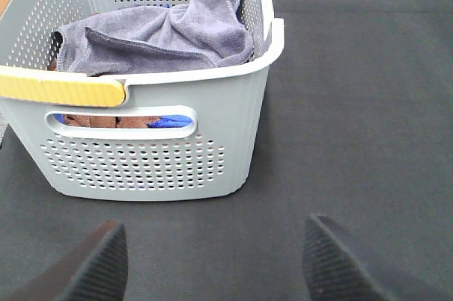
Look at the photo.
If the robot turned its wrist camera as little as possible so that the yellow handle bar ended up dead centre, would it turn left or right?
Left

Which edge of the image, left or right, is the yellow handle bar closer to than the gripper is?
Left

